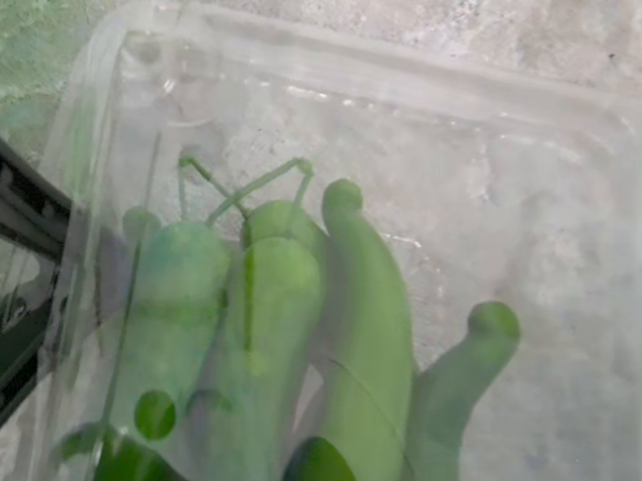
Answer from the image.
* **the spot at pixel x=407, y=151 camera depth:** 21.1 centimeters.
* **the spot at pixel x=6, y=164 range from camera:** 7.8 centimeters.
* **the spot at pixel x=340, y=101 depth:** 20.9 centimeters.
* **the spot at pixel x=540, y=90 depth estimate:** 23.7 centimeters.
